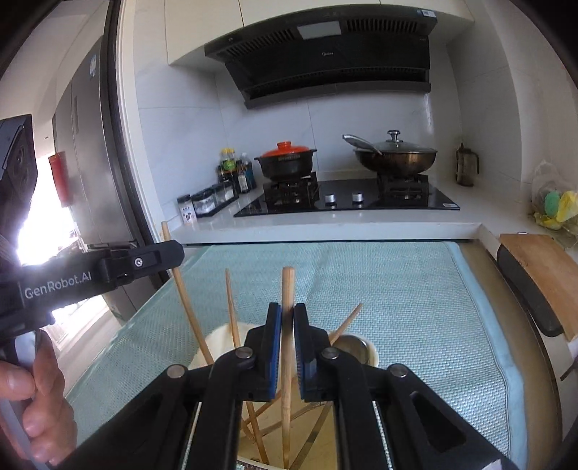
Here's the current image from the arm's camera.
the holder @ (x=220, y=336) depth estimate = 8 inches
